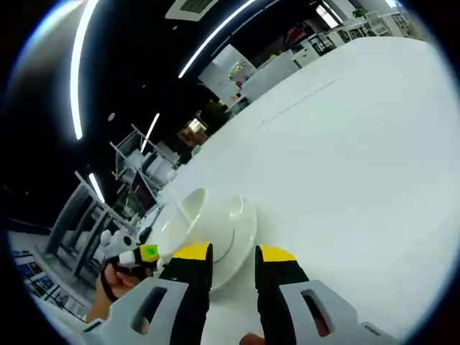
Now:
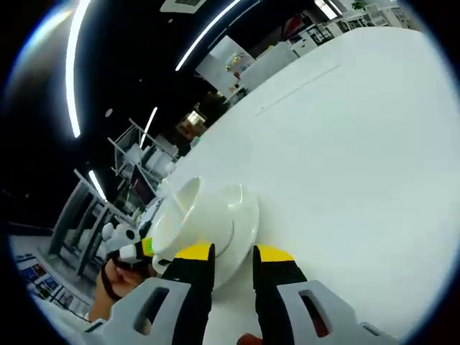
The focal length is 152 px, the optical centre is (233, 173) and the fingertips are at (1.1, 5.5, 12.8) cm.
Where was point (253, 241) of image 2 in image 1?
[251, 248]
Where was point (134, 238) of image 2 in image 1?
[131, 244]
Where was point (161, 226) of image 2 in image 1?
[166, 232]
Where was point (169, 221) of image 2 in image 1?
[174, 228]
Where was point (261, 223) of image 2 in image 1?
[259, 232]
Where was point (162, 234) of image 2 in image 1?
[167, 241]
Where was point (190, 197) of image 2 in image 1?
[196, 206]
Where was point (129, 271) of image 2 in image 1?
[128, 275]
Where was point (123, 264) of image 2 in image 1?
[123, 268]
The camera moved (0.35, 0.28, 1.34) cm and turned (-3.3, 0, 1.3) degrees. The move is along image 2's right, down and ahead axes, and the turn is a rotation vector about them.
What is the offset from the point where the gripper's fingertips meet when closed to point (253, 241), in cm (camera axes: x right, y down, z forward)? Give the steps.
Same point in image 1: (251, 248)
Lens distortion: small
Without the rotation = (251, 248) rotated by (3.3, 0, -1.3) degrees = (252, 237)
Shift in y = 237 − 241 = -4 px, too small to triangulate
Estimated depth ≈ 11.9 cm
Right of the camera ≈ 1.7 cm
Down from the camera ≈ 5.8 cm
From the fingertips = (right, down, depth) − fingertips = (1.7, 5.8, 11.9) − (1.1, 5.5, 12.8) = (0.6, 0.3, -0.9) cm
Between the fingers? yes
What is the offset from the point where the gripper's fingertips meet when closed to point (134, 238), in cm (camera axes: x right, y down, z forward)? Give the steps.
Same point in image 1: (131, 244)
Lens distortion: too large to triangulate
Estimated depth ≈ 24.0 cm
Right of the camera ≈ -20.0 cm
Down from the camera ≈ 13.1 cm
From the fingertips = (right, down, depth) − fingertips = (-20.0, 13.1, 24.0) − (1.1, 5.5, 12.8) = (-21.1, 7.6, 11.2) cm
Between the fingers? no
